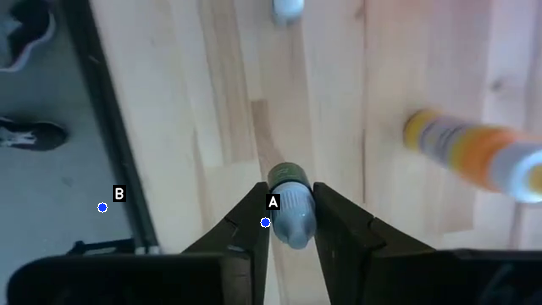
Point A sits 7.9cm from the camera.
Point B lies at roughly 22.4cm from the camera.
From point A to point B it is 20.0cm.
